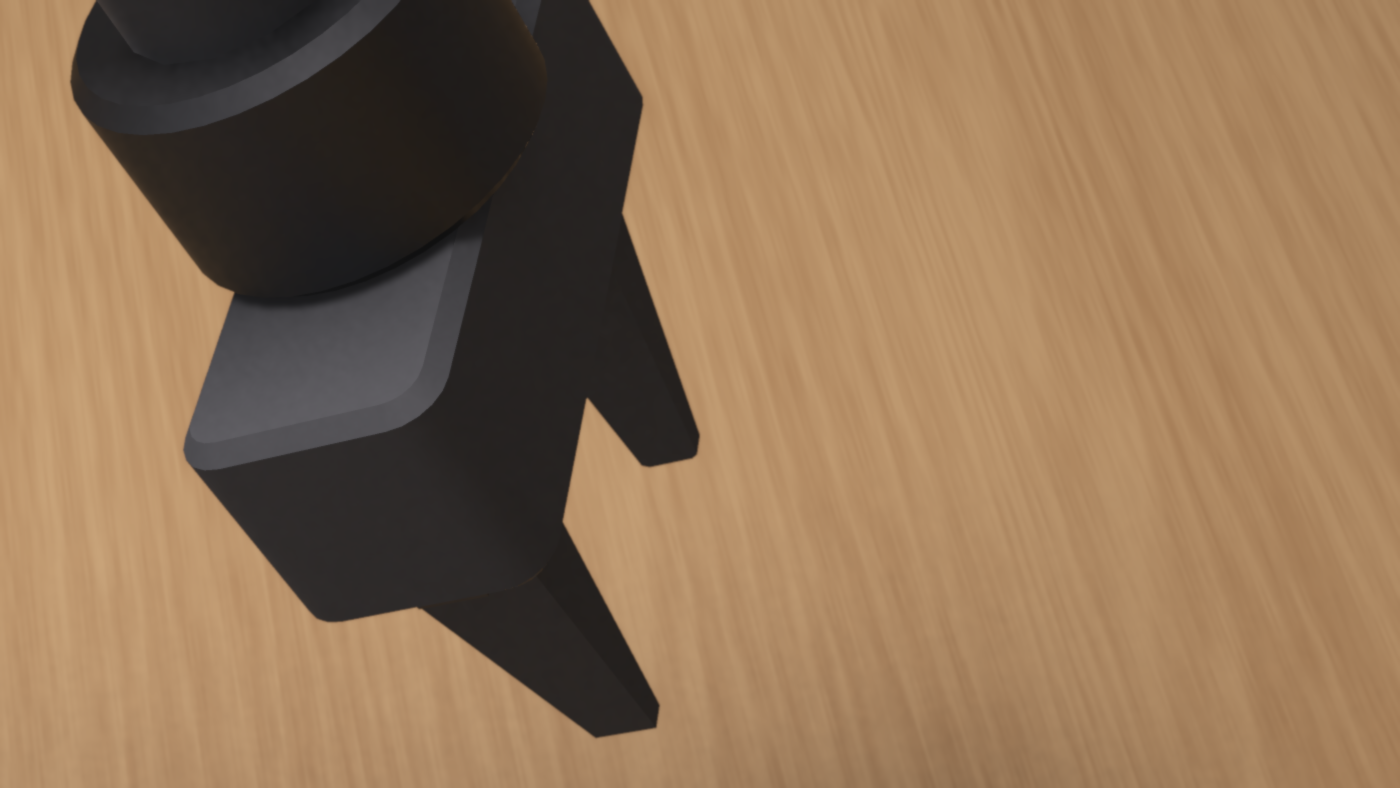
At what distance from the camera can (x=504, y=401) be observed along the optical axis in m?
0.390

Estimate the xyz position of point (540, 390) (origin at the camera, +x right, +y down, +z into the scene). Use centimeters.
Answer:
(-2.5, -0.1, 40.3)

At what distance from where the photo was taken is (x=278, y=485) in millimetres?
383

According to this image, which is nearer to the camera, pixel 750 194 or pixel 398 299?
pixel 398 299

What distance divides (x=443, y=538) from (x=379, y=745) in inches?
14.00

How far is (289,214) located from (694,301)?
43.1 centimetres

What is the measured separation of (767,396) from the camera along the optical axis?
31.04 inches

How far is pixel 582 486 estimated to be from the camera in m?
0.773

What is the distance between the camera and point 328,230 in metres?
0.383

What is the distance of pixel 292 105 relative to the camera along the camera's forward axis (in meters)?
0.368

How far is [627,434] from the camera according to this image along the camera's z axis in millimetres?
504

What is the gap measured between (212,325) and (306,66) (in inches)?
17.83

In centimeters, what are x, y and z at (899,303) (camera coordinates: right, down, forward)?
(6.3, -2.9, 80.5)

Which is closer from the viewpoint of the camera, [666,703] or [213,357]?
[213,357]

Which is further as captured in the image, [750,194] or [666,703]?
[750,194]

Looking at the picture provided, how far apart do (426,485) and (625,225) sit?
11.6 cm

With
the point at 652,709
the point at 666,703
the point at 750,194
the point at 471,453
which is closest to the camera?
the point at 471,453

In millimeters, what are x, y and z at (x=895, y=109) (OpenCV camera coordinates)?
(65, -95, 846)

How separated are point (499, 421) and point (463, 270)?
2.4 cm

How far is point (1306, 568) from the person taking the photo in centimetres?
75.2

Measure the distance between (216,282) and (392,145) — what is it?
0.045m

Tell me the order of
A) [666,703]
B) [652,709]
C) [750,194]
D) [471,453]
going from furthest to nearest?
[750,194] → [666,703] → [652,709] → [471,453]

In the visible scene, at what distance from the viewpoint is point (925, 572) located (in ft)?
2.476
